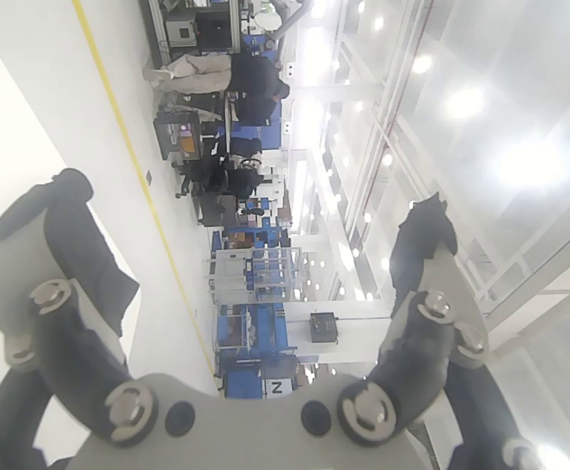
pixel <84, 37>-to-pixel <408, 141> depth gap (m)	3.9
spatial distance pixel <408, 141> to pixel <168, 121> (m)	4.2
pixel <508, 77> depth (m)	3.8
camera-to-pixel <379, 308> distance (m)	6.4
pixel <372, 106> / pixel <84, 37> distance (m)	5.2
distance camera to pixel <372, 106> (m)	5.8
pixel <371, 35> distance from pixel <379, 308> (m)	5.1
